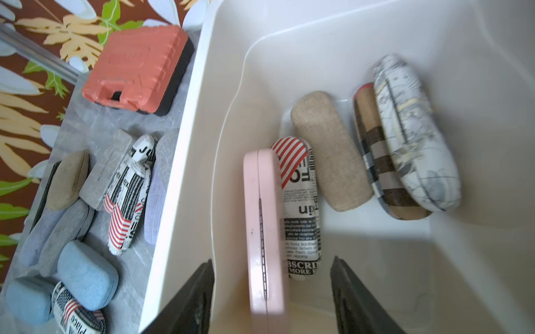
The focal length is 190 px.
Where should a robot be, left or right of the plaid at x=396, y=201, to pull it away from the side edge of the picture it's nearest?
left
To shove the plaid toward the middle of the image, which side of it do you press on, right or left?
right
